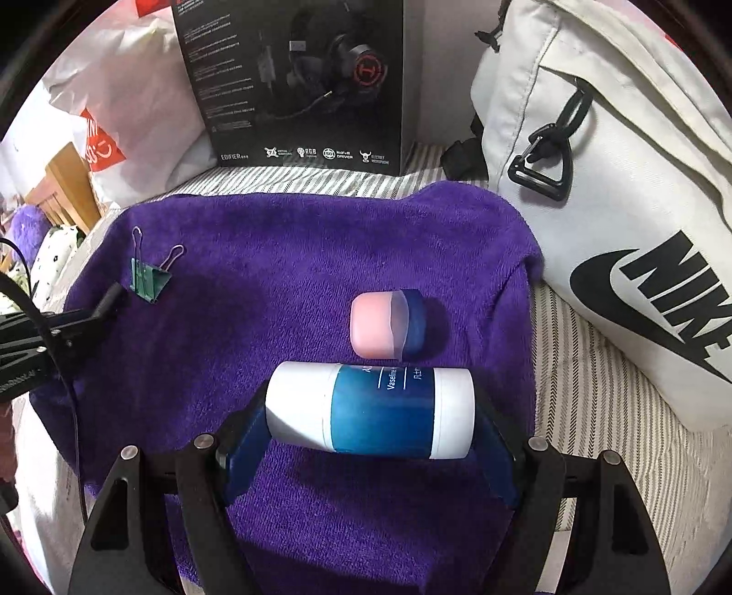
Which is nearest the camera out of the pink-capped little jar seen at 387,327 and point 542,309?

pink-capped little jar seen at 387,327

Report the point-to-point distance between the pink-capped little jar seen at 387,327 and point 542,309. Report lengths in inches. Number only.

4.2

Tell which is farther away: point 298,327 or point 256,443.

point 298,327

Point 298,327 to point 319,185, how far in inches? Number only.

5.6

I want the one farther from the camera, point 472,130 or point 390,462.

point 472,130

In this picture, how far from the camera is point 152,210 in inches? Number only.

7.0

